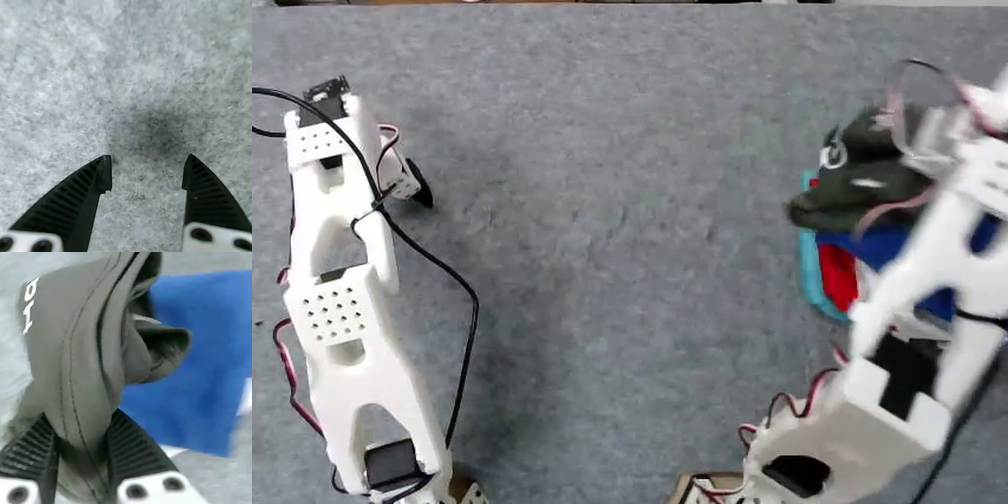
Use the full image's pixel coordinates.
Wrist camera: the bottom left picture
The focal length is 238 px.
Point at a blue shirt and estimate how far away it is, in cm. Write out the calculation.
Location: (198, 372)
Edges: (174, 445), (220, 272)
Span in pixels = √((220 − 174)² + (445 − 272)²) = 179 px
True span ≈ 19.3 cm
Distance from the camera = focal length × true span / span in pixels = 238 × 19.3 / 179 = 25.7 cm
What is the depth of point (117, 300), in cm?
9.4
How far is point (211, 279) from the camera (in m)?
0.252
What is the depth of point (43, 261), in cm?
28.6
